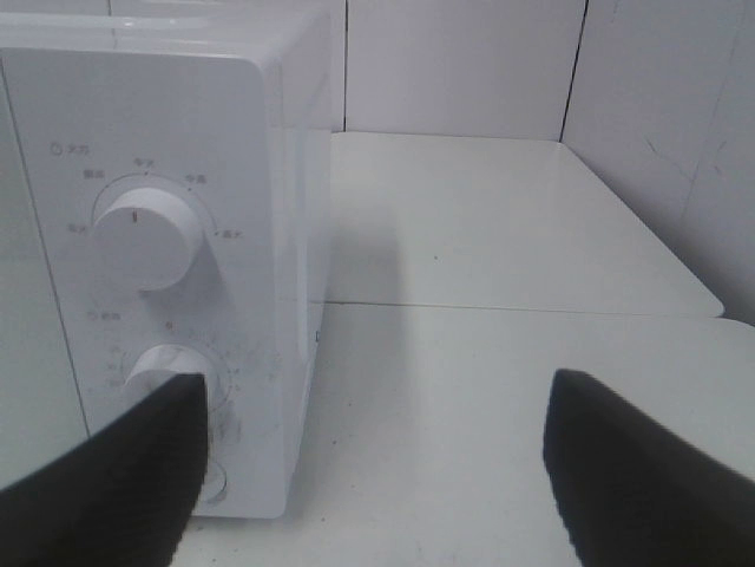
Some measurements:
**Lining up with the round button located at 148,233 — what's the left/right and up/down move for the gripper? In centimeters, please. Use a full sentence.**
The end effector points straight at the round button located at 148,233 after shifting 8.3 cm left and 0.3 cm up.

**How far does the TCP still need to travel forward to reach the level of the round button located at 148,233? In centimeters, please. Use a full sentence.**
Only counting the approach direction, the round button located at 148,233 is forward of the fingertip plane by 11.0 cm.

